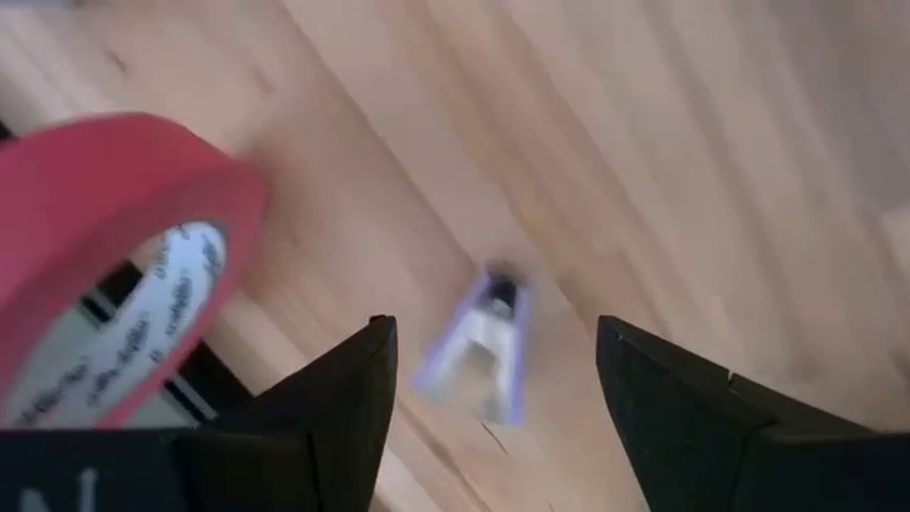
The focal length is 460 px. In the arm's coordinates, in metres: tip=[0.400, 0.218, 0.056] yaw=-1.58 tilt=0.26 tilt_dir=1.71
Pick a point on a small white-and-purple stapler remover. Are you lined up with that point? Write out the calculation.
Small white-and-purple stapler remover: pixel (469, 376)
Where the gripper would land: (531, 249)
Offset right in the image ≈ -0.022 m
Offset up in the image ≈ -0.059 m
Image right, in the arm's axes = (cos(yaw), sin(yaw)) = (cos(-1.58), sin(-1.58)) = (-0.009, -1.000)
Image up, in the arm's axes = (-sin(yaw), cos(yaw)) = (1.000, -0.009)
Move = offset right * image right + offset up * image up = -0.022 * (-0.009, -1.000) + (-0.059) * (1.000, -0.009) = (-0.059, 0.023) m
New position = tip + move = (0.400, 0.218) + (-0.059, 0.023) = (0.341, 0.241) m
Length of the move = sqrt((-0.059)^2 + 0.023^2) = 0.063 m
Lined up (within 0.02 m)? 0.063 >= 0.02, so no
